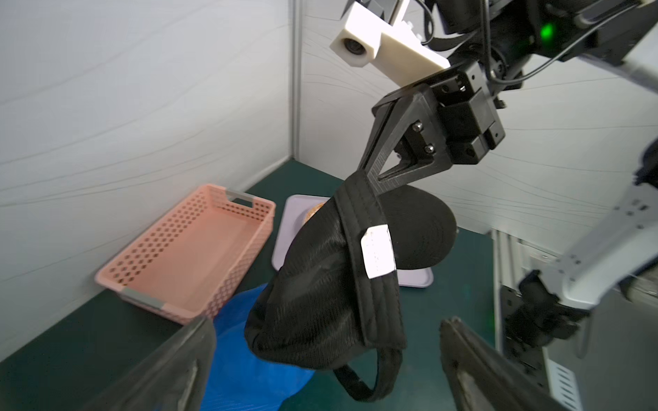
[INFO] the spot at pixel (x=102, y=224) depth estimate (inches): 17.3
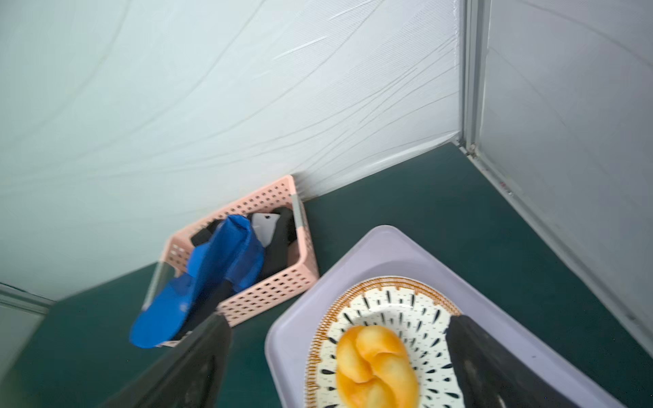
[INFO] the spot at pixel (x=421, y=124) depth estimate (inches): 19.1
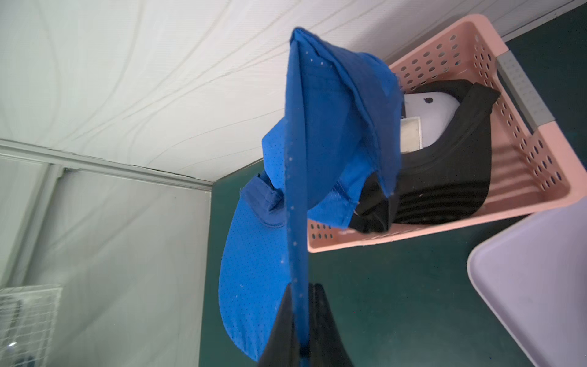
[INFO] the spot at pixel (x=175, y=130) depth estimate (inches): 19.0
